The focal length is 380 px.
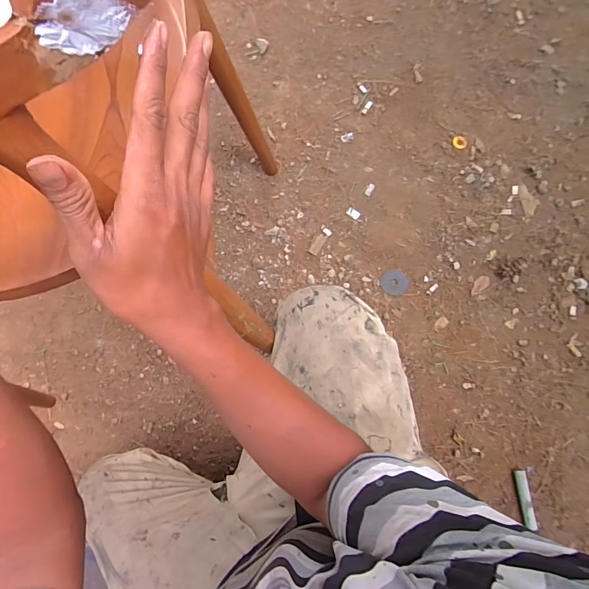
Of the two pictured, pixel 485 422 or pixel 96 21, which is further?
pixel 485 422

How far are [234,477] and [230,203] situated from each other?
2.077 feet

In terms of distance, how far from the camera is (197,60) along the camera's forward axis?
0.243 m

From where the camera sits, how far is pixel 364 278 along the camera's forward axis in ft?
2.930

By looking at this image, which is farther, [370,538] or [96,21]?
[370,538]

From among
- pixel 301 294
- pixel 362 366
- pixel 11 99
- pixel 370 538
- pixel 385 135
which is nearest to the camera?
pixel 11 99

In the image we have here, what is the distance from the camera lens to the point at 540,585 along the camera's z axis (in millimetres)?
174

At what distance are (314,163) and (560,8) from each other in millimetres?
715

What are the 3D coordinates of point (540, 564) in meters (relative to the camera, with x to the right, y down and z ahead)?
(0.119, 0.132, 0.185)

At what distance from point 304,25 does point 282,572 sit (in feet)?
3.804

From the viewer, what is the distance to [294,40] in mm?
1003

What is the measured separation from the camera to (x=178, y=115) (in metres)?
0.241

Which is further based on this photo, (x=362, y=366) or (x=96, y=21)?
(x=362, y=366)

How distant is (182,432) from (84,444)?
236 millimetres

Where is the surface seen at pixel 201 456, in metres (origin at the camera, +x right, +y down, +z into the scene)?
(-0.208, 0.363, 0.811)

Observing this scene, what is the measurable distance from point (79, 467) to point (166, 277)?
816mm

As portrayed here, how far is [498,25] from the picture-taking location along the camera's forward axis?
3.346ft

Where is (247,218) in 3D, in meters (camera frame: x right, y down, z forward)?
(-0.115, -0.180, 0.911)

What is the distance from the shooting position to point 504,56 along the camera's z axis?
0.999 meters

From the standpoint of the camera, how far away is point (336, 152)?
3.105 ft

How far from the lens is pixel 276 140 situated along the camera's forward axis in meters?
0.946

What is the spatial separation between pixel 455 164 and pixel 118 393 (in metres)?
0.948

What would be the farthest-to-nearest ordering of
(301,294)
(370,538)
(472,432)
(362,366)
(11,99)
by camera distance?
(472,432) > (301,294) > (362,366) > (370,538) > (11,99)
